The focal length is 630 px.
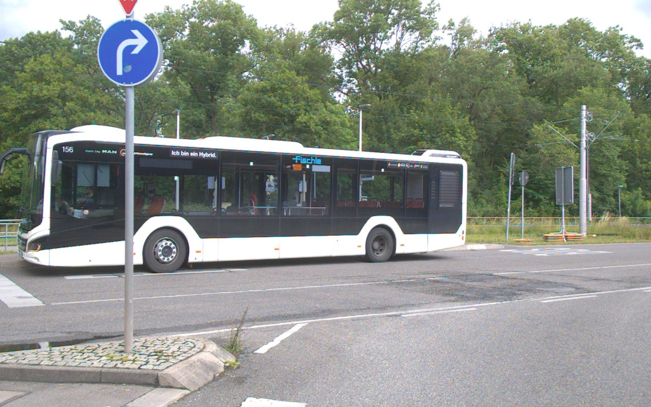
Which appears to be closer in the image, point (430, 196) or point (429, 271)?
point (429, 271)

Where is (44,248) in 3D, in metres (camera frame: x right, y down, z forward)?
(-5.61, 0.85, 12.54)

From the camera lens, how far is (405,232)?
1748 cm

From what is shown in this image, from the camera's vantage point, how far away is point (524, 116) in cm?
7577

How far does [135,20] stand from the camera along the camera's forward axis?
574 cm

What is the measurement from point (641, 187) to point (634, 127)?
11.8 m

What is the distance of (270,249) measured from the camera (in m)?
15.3

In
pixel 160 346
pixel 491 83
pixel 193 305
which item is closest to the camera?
pixel 160 346

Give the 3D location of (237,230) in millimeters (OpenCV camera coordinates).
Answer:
(-2067, 594, 14769)

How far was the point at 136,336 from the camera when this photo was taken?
23.7ft

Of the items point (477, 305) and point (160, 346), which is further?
point (477, 305)

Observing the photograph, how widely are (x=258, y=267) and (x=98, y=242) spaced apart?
400 centimetres

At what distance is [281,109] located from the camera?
42.3 m

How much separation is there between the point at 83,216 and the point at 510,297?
8.61m

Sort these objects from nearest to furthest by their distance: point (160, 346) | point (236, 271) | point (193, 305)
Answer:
1. point (160, 346)
2. point (193, 305)
3. point (236, 271)

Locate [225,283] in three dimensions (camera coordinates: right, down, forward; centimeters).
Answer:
(-196, 150, 1227)

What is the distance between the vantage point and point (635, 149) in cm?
6355

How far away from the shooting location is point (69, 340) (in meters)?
7.17

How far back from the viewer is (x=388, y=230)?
17285mm

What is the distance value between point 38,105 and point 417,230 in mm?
48427

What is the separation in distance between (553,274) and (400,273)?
3632 mm

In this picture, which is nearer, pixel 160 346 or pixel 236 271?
pixel 160 346

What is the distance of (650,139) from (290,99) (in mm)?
42158
